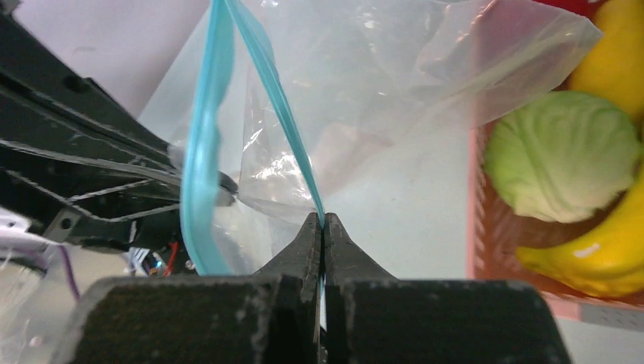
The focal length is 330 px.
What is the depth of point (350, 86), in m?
0.436
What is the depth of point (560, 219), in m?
0.238
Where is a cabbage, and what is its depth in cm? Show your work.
Location: (562, 151)
Opposite edges: (534, 102), (594, 211)
Size in the image = √((594 − 534)² + (211 − 102)²) = 124 px
Actual size ≈ 8.8 cm
Distance = focal length × actual size / size in the image = 330 × 8.8 / 124 = 23.4 cm
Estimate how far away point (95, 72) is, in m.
0.599
